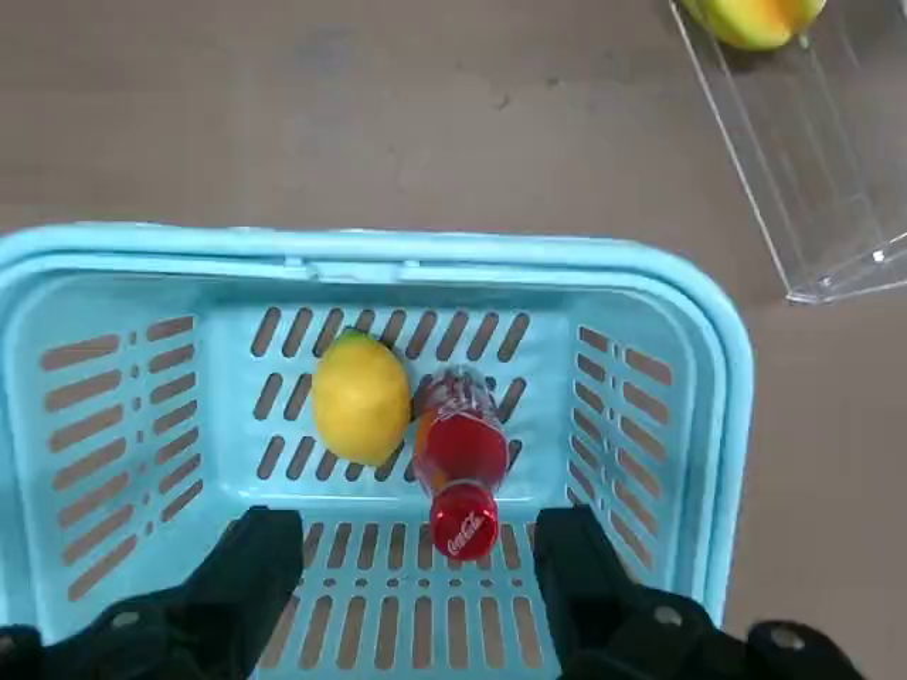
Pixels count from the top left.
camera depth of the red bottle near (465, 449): 26.5 cm.
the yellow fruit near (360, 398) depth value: 33.8 cm.
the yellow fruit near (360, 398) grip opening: 6.8 cm.
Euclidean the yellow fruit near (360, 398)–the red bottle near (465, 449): 9.9 cm.
